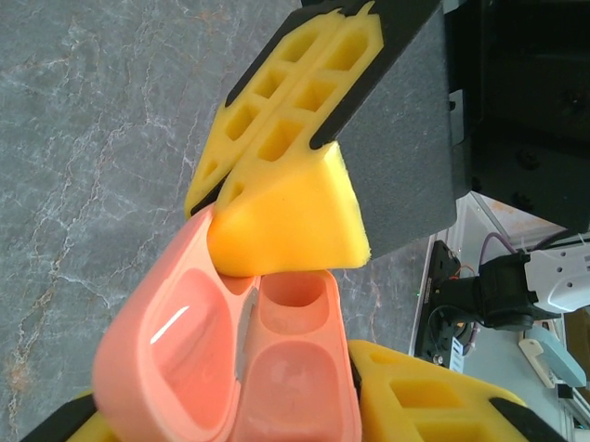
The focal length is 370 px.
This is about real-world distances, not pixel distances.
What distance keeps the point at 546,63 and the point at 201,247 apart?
0.277 ft

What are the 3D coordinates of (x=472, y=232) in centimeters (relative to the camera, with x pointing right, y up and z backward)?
(33.9, -2.2, -69.8)

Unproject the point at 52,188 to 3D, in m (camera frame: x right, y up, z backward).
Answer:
(-0.169, 0.023, -0.250)

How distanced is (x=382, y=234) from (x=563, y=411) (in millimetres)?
950

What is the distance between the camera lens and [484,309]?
1.523 feet

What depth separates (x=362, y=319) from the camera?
1.403ft

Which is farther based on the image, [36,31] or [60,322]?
[36,31]

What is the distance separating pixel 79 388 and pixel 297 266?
22.4 centimetres

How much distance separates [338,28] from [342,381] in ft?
0.25

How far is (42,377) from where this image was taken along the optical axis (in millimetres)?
220

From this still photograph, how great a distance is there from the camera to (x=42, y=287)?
23.2cm

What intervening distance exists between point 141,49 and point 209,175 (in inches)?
11.77

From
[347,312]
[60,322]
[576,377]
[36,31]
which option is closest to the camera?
[60,322]

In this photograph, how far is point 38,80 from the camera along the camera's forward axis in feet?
0.86

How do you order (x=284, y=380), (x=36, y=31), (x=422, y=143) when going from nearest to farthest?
(x=284, y=380) < (x=422, y=143) < (x=36, y=31)

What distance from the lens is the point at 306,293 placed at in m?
0.09

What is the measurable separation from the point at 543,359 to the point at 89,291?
2.601 feet

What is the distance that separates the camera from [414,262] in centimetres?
53.6

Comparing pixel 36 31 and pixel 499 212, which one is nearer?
pixel 36 31

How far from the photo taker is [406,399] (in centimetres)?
6.3

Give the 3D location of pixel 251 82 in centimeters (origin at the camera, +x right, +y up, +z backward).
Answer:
(-1.2, 3.8, -10.1)

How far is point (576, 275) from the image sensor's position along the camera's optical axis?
1.260ft

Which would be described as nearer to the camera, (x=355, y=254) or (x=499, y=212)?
(x=355, y=254)
